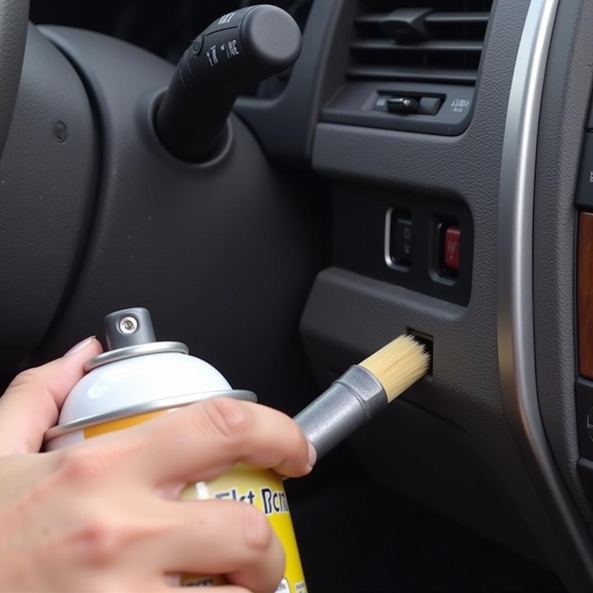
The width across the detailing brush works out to 2.1 centimetres.
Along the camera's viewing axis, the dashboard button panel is 68.3 centimetres out.
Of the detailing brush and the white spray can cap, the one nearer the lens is the white spray can cap.
